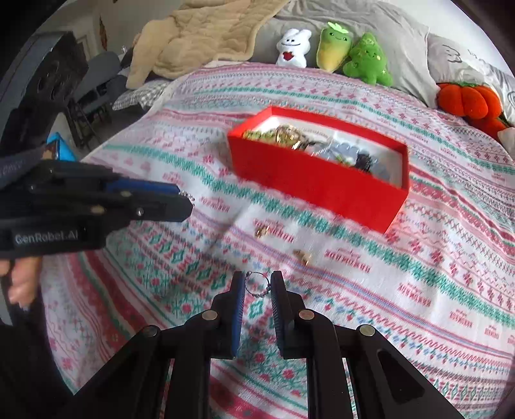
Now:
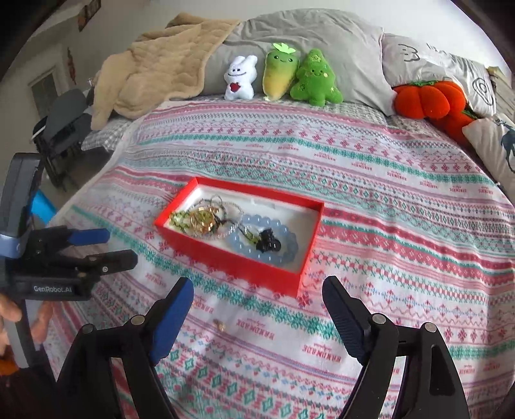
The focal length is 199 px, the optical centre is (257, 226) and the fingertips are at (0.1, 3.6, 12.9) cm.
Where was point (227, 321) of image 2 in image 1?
[313, 251]
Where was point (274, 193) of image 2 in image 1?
[358, 129]
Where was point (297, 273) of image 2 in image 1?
[403, 190]
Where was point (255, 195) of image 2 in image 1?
[338, 129]
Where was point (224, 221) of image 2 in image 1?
[312, 143]
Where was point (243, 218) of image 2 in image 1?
[332, 144]
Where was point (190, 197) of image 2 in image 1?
[265, 123]
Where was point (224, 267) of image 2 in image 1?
[303, 196]
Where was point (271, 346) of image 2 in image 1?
[366, 282]
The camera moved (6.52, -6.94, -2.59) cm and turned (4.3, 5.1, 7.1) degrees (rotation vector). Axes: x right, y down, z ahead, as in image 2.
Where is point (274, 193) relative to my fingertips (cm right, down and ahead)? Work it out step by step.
Match in image 1: (358, 129)
Lens distortion: too large to triangulate
Estimated depth ≈ 22.3 cm
Right of the camera = (x - centre x) · depth / focal length = (274 - 257) · 22.3 / 199 = 1.9 cm
Down from the camera = (y - centre y) · depth / focal length = (193 - 226) · 22.3 / 199 = -3.7 cm
Offset = (right, down, depth) - fingertips = (1.9, -3.7, 22.3) - (0.1, 3.6, 12.9) = (1.8, -7.3, 9.4) cm
Would closing now pinch that exact spot? no
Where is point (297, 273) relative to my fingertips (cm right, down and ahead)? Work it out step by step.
Match in image 1: (403, 190)
Lens distortion: too large to triangulate
Estimated depth ≈ 17.1 cm
Right of the camera = (x - centre x) · depth / focal length = (297 - 257) · 17.1 / 199 = 3.4 cm
Down from the camera = (y - centre y) · depth / focal length = (273 - 226) · 17.1 / 199 = 4.0 cm
Offset = (right, down, depth) - fingertips = (3.4, 4.0, 17.1) - (0.1, 3.6, 12.9) = (3.3, 0.4, 4.2) cm
Would closing now pinch that exact spot? no
